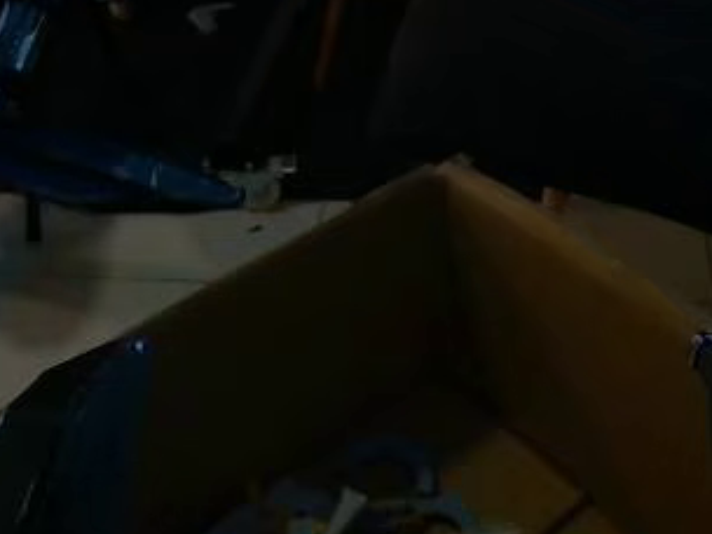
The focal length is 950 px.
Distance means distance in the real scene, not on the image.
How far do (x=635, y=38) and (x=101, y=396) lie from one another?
0.41 meters

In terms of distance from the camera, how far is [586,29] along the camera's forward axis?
0.47 meters

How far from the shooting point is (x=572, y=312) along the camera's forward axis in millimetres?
448

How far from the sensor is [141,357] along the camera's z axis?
10.7 cm

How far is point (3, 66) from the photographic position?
24.5 centimetres

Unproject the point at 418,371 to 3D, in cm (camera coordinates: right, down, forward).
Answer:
(3.6, 5.9, 55.3)

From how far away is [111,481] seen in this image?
0.10 meters

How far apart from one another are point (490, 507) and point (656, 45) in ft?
0.82

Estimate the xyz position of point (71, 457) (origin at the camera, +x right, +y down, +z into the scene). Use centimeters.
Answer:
(-2.5, 1.6, 8.3)

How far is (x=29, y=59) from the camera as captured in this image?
0.25 metres

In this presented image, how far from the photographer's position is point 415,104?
0.51 metres

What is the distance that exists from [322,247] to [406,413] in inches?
5.41

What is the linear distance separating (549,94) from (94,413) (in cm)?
42.2

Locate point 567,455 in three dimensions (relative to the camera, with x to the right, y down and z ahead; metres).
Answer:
(0.111, 0.098, 0.506)

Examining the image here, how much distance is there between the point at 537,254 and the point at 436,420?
0.462 ft

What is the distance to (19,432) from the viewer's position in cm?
8.3

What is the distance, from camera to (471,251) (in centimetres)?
49.6

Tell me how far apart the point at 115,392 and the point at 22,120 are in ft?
0.58
